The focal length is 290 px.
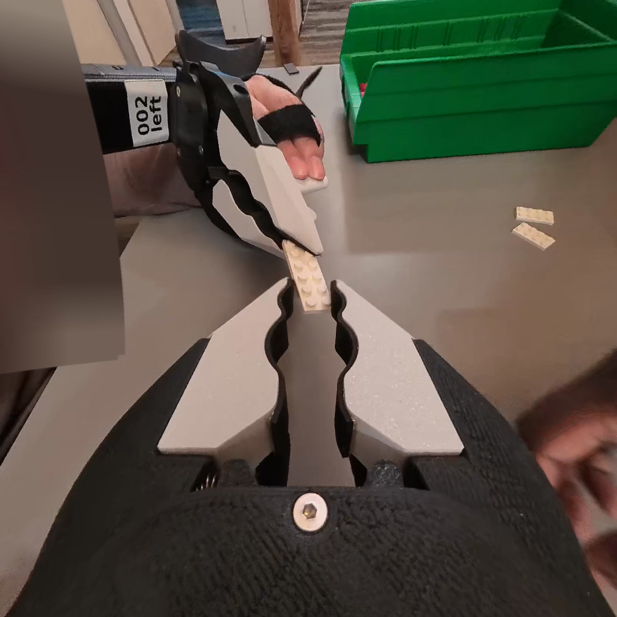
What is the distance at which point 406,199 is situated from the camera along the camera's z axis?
314 millimetres

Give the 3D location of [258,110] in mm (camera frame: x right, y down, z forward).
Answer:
(-34, -134, 201)

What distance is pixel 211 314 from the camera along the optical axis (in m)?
0.253

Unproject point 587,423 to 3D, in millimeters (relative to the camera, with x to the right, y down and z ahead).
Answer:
(176, 73, 183)

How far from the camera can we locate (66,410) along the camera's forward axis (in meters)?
0.217

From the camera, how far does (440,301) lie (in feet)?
0.793

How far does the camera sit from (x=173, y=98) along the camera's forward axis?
8.07 inches

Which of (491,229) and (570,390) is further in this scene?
(491,229)

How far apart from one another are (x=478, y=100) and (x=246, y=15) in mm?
3692

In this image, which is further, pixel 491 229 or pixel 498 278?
pixel 491 229

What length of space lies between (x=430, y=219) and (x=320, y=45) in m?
3.370

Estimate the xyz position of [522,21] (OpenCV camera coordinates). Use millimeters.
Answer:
(285, -382, 389)

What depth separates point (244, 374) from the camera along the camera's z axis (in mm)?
83

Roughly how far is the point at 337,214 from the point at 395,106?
0.121 m

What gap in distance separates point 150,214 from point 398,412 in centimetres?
34.9

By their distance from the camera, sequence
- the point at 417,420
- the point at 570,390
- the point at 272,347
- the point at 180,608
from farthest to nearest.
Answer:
the point at 570,390, the point at 272,347, the point at 417,420, the point at 180,608

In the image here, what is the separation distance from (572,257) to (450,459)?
290 mm

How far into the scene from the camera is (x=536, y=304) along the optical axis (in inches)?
9.17

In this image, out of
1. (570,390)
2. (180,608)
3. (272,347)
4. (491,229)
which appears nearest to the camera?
(180,608)

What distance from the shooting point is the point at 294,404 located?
0.206 m

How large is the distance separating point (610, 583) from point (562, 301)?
0.176m

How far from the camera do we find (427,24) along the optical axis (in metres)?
0.392

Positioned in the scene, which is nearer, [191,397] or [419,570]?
[419,570]
